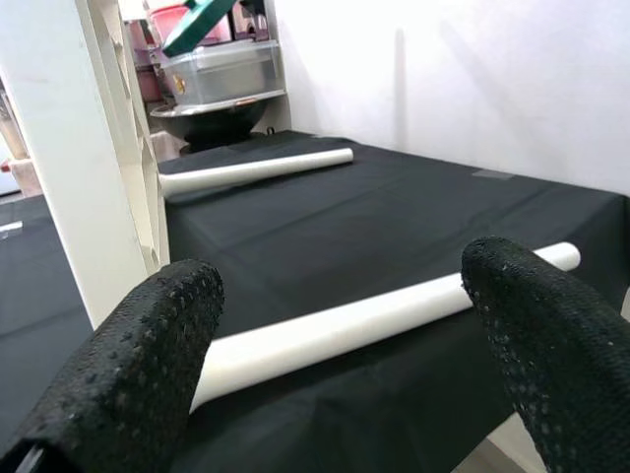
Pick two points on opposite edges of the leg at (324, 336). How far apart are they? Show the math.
Real size: about 3.2 cm
Edges: (316, 313), (332, 357)
Size in the image = sqrt((332 - 316)^2 + (357 - 313)^2) = 47 px
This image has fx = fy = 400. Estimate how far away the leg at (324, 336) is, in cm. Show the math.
Depth = focal length * real size / size in the image = 400 * 3.2 / 47 = 27.2 cm
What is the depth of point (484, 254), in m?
0.093
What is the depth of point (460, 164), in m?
0.726
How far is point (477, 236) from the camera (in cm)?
44.1
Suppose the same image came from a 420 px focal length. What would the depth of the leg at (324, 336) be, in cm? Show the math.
Depth = focal length * real size / size in the image = 420 * 3.2 / 47 = 28.6 cm
